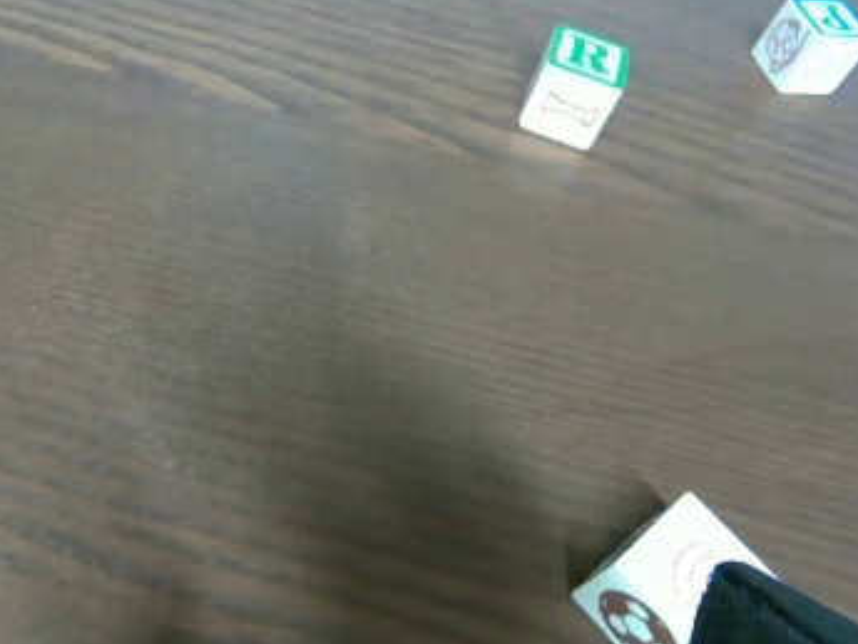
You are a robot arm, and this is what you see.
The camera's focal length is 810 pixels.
The horizontal offset in the image from the tool tip to the cube at [816, 41] is 21 cm to the right.
Aligning the fingers with the cube at [816, 41], as seen in the wrist camera, takes a vertical move of 3 cm up.
Along the gripper's pointing direction, the cube at [816, 41] lies ahead of the fingertips by 28 cm.
